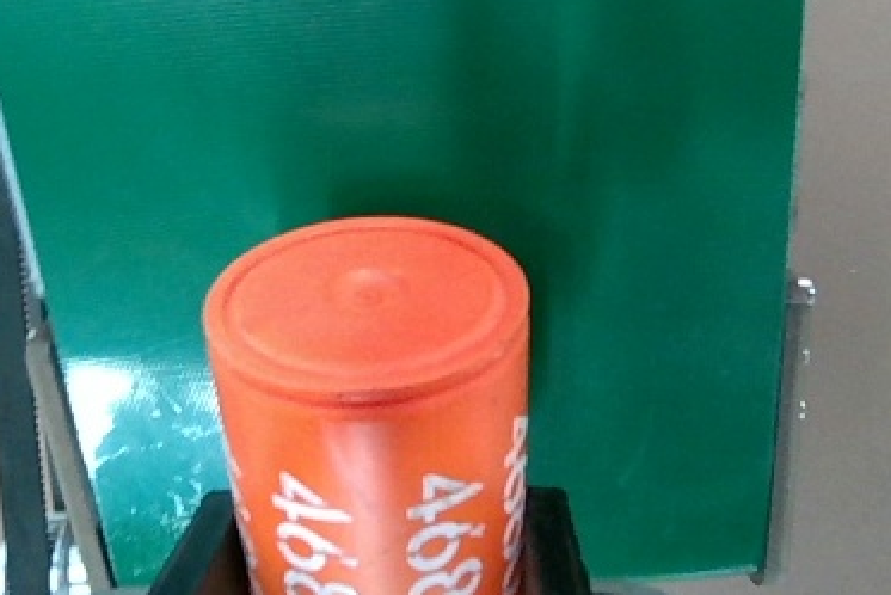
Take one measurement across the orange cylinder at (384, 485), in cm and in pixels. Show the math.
Real size ≈ 4.1 cm
Opposite edges: (232, 485), (524, 485)
Size in the image = 524 - 232 = 292 px
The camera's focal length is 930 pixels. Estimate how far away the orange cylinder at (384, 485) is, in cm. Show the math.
Depth = focal length · real size / size in the image = 930 · 4.1 / 292 = 13.1 cm
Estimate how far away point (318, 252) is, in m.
0.139
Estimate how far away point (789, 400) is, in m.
0.193
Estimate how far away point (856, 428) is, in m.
0.279
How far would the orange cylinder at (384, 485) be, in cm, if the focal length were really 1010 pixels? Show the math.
Depth = focal length · real size / size in the image = 1010 · 4.1 / 292 = 14.2 cm
